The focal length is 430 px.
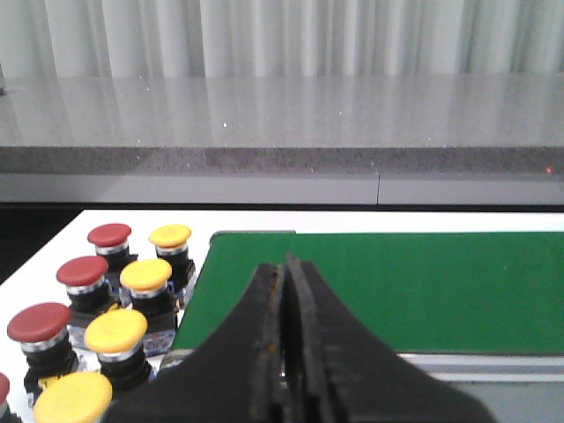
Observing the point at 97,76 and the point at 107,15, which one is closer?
the point at 107,15

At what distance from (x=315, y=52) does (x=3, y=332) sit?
2.830ft

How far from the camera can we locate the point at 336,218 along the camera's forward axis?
1.879ft

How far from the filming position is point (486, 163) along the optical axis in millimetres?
551

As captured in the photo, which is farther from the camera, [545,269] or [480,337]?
[545,269]

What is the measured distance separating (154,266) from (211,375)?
0.976ft

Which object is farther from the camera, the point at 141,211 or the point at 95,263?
the point at 141,211

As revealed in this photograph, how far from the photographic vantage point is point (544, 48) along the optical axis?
1.01m

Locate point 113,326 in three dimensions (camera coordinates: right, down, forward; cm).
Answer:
(-11.0, 8.7, 28.3)

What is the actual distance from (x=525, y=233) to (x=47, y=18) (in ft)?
3.62

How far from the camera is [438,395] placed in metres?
0.06

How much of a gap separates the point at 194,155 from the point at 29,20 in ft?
2.59

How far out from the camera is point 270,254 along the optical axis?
37.1 centimetres

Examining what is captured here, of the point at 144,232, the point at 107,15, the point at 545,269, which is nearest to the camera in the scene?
the point at 545,269

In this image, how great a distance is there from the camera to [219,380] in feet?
0.21

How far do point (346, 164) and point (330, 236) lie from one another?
19.2 centimetres

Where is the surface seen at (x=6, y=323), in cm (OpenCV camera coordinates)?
(-25.3, 12.1, 39.9)

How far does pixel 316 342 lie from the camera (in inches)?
3.06

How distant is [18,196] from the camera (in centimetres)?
63.2

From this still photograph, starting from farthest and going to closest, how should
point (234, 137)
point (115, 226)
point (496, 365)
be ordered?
point (234, 137)
point (115, 226)
point (496, 365)

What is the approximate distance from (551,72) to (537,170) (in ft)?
2.07

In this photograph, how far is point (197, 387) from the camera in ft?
0.20

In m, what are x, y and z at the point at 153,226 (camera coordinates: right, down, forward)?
(-0.169, 0.045, 0.566)
